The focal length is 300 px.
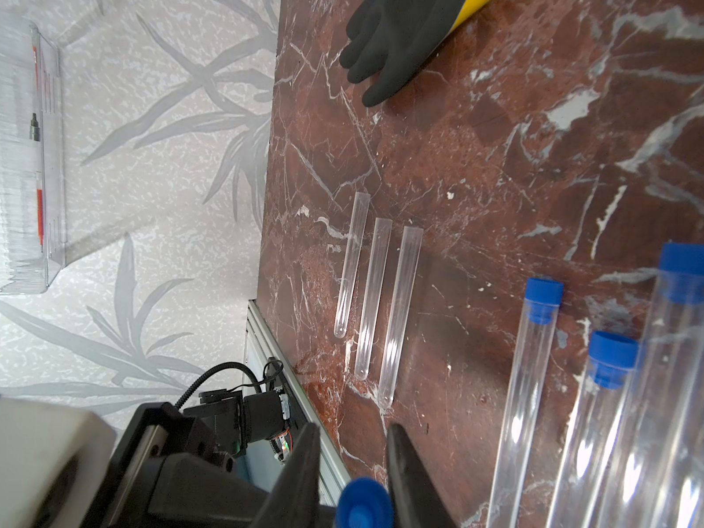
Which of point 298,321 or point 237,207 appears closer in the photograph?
point 298,321

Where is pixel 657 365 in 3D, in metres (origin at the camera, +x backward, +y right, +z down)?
(-0.121, 0.124, 0.039)

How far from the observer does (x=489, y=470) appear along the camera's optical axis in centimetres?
18.4

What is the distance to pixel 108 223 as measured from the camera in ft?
1.815

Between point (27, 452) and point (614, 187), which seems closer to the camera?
point (27, 452)

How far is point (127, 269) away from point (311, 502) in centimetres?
67.7

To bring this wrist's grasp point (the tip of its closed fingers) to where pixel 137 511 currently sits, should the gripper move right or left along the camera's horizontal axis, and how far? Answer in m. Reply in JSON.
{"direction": "left", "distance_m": 0.080}

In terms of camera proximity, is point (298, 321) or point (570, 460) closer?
point (570, 460)

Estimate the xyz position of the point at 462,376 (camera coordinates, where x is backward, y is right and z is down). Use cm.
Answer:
(-20.2, 7.5, 7.1)

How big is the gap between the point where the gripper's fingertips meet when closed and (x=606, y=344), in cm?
11.4

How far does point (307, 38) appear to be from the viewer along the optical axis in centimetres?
42.8

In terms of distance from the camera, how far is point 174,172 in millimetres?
580

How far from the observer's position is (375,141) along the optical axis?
0.947 feet

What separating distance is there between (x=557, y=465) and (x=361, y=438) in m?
0.195

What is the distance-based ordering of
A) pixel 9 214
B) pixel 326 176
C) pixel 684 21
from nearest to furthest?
pixel 684 21 < pixel 326 176 < pixel 9 214

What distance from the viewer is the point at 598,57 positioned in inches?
5.50

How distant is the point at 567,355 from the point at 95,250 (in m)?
0.721

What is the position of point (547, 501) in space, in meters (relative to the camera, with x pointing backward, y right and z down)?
(-0.156, 0.103, 0.116)

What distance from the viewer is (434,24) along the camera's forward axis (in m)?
0.192

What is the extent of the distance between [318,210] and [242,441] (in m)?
0.326

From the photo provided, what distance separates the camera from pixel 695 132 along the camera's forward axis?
11.4 cm

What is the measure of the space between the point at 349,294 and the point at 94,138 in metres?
0.535

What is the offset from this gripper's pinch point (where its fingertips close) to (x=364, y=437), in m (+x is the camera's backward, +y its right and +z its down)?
(-0.205, 0.013, 0.112)

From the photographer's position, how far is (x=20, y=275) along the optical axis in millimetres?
447

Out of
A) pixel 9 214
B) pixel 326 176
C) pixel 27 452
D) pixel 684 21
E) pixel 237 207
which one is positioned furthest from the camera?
pixel 237 207

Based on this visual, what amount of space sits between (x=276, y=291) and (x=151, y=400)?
16.90 inches

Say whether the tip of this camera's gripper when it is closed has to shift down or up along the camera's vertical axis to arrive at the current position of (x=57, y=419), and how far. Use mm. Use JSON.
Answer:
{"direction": "up", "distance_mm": 18}
